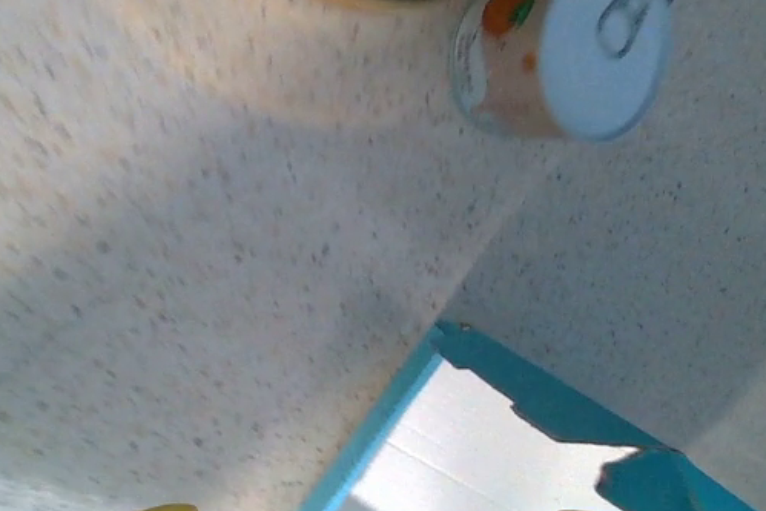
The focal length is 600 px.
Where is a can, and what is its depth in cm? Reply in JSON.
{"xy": [559, 52], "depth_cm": 23.6}
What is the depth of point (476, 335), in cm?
32.8
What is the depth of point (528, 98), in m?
0.248
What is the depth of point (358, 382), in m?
0.307
